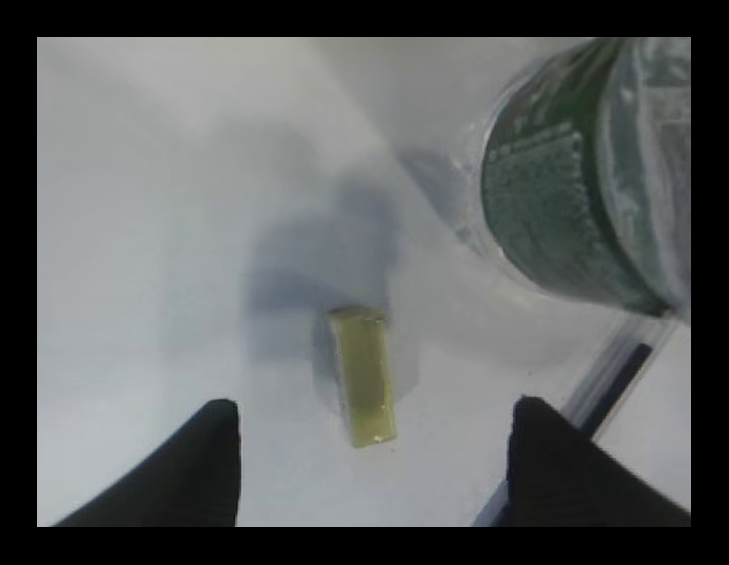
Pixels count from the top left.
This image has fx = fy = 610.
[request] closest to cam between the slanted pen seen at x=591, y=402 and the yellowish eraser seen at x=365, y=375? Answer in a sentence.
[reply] Between the slanted pen seen at x=591, y=402 and the yellowish eraser seen at x=365, y=375, the lens is nearest to the yellowish eraser.
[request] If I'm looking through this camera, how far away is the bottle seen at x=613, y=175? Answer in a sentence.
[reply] Seen from the camera, the bottle seen at x=613, y=175 lies at a depth of 0.087 m.
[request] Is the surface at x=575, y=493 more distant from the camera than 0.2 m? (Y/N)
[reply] N
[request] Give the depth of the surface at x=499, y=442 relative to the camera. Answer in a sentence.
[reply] From the viewpoint of this photo, the surface at x=499, y=442 is 0.178 m away.
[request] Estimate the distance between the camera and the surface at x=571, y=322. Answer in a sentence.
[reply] The camera is separated from the surface at x=571, y=322 by 0.178 m.
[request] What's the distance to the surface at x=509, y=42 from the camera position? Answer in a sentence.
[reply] From the lens, the surface at x=509, y=42 is about 0.170 m away.
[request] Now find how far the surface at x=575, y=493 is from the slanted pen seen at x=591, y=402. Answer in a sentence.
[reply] The distance of the slanted pen seen at x=591, y=402 from the surface at x=575, y=493 is about 0.097 m.
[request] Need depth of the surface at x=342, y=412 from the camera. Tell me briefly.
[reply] The depth of the surface at x=342, y=412 is 0.171 m.
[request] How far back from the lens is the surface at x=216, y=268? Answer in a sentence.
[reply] Seen from the camera, the surface at x=216, y=268 lies at a depth of 0.165 m.
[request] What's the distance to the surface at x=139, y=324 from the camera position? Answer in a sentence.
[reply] From the viewpoint of this photo, the surface at x=139, y=324 is 0.164 m away.
